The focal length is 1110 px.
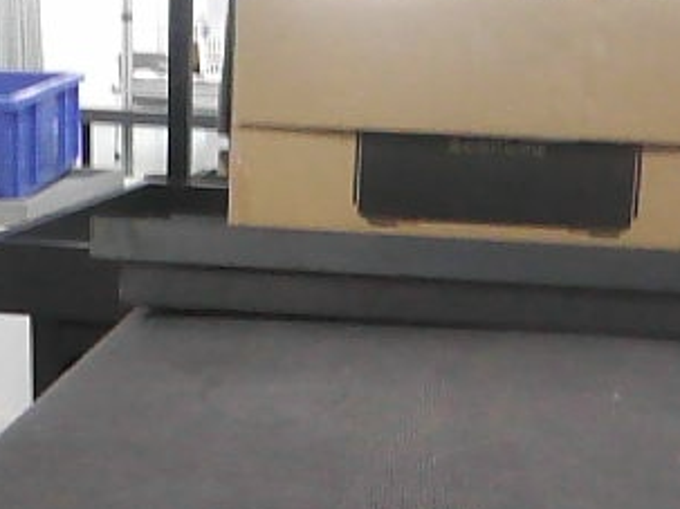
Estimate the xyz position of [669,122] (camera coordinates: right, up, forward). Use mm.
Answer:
(283, 114, 964)

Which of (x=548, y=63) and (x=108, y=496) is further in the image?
(x=548, y=63)

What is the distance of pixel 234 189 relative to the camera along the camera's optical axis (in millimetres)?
991

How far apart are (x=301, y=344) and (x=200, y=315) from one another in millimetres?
128

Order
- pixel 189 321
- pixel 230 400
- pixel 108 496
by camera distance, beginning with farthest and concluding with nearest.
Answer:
pixel 189 321 → pixel 230 400 → pixel 108 496

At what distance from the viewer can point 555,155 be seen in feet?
3.190

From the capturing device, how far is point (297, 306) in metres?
0.968

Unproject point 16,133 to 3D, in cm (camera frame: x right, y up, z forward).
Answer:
(-44.0, 16.4, 150.3)

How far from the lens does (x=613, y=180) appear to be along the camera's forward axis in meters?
0.974

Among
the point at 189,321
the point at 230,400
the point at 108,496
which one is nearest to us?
the point at 108,496

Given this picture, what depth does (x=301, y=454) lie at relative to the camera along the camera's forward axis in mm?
648

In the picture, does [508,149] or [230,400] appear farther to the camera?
[508,149]

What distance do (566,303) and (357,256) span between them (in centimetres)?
18.6

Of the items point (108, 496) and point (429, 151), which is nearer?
point (108, 496)

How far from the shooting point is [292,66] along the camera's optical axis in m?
0.965

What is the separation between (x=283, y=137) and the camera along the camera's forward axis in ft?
3.210

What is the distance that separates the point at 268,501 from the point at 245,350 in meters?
0.283

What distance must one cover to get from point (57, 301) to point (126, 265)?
0.170 metres

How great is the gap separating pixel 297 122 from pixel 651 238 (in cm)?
32.8

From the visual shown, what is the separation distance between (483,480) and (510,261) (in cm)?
36.9

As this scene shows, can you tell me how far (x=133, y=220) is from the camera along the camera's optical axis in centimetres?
95.5

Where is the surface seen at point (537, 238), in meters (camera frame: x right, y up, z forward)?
(0.173, 0.014, 0.981)

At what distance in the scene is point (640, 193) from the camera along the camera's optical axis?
3.198ft
